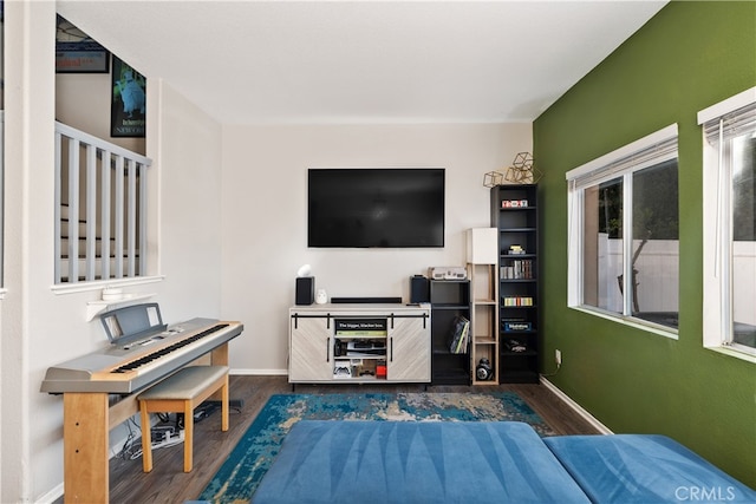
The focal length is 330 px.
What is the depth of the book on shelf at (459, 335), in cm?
320.7
